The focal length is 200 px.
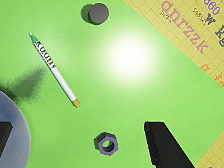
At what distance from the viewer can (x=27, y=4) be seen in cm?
22.7

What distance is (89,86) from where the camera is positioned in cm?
26.2

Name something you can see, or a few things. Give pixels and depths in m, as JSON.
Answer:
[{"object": "pen", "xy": [55, 71], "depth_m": 0.241}, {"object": "nut", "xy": [109, 148], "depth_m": 0.278}, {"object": "cap", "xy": [98, 14], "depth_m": 0.224}]

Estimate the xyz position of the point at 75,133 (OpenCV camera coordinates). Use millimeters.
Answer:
(-51, 67, 270)

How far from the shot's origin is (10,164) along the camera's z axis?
0.812 ft

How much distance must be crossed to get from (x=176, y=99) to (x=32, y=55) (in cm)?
20.5

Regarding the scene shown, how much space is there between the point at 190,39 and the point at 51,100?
20.4 centimetres

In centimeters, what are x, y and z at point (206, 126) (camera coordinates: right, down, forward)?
(13.9, 6.3, 31.1)

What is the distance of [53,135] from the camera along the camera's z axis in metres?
0.264

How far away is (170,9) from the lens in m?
0.266

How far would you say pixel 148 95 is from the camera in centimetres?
28.2

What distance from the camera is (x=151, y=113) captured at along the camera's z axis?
0.946ft

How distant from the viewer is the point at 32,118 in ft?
0.833
